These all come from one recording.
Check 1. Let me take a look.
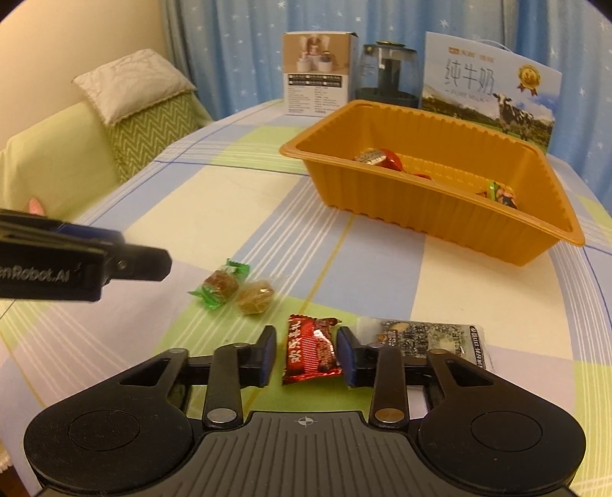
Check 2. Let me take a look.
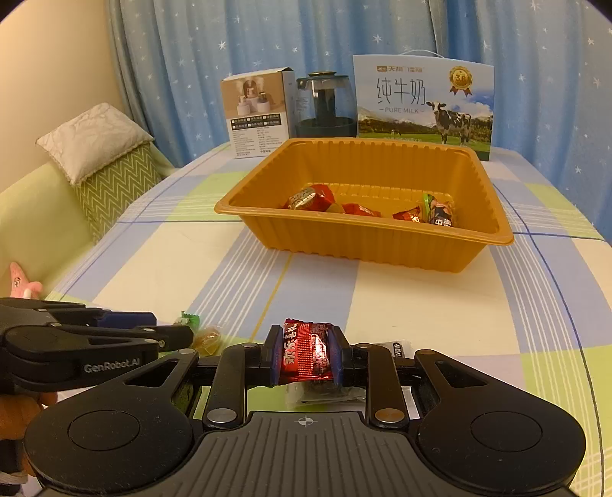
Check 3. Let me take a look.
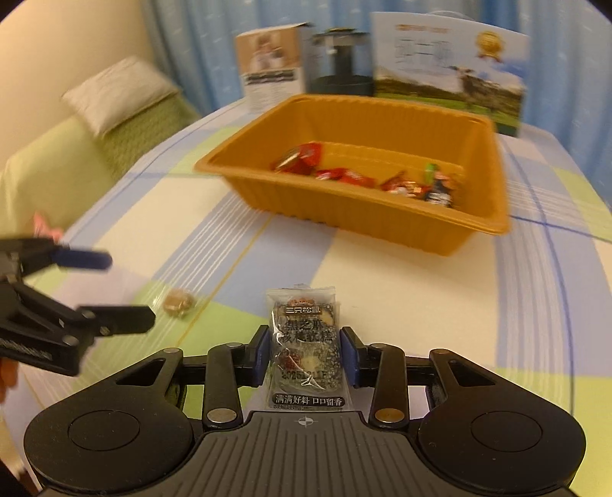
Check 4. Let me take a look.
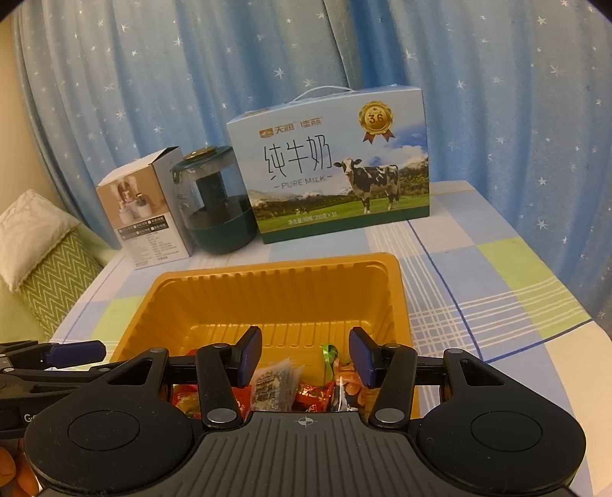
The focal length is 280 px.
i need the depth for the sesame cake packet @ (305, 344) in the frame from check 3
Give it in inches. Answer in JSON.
{"value_in": 5.2}
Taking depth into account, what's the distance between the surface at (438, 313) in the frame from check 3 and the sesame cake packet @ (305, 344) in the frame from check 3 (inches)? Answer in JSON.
{"value_in": 4.3}
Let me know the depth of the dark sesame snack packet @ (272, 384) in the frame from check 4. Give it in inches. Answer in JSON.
{"value_in": 8.5}
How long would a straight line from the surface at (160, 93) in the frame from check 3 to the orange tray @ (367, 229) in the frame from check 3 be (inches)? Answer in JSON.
{"value_in": 48.0}
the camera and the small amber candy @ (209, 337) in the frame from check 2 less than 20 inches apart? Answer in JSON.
{"value": true}
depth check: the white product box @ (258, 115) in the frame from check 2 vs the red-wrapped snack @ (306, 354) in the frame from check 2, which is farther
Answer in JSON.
{"value": "white product box"}
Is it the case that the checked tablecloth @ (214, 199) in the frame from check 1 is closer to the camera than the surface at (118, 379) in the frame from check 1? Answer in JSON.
{"value": false}
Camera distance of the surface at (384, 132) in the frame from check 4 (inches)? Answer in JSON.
{"value_in": 13.9}
